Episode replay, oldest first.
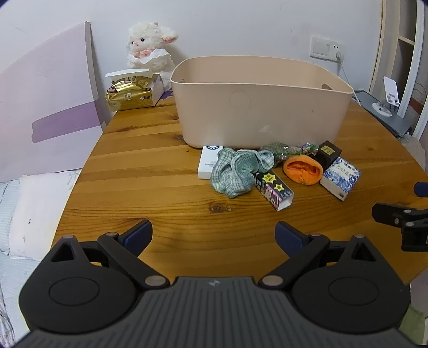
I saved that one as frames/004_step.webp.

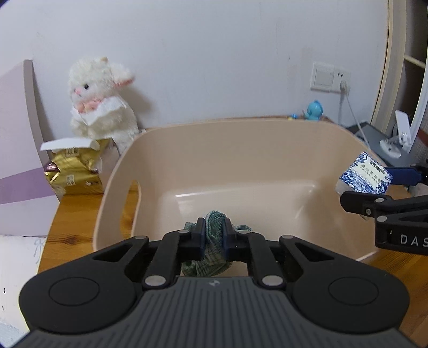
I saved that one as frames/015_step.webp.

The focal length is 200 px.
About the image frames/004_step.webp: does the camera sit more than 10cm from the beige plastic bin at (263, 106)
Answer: yes
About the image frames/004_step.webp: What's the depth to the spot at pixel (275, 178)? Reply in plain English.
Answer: Somewhere near 25.1cm.
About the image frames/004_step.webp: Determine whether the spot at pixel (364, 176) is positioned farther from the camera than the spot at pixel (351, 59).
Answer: no
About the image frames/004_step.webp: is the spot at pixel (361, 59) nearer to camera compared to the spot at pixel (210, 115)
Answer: no
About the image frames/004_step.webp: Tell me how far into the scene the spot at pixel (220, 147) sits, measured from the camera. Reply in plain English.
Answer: Depth: 31.4cm.
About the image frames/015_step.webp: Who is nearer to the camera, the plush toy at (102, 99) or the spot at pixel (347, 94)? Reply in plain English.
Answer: The nearer one is the plush toy at (102, 99).
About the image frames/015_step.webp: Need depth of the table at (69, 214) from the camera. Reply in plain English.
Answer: It's 28.6cm away.
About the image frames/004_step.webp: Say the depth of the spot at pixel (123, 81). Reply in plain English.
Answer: That's 45.6cm.
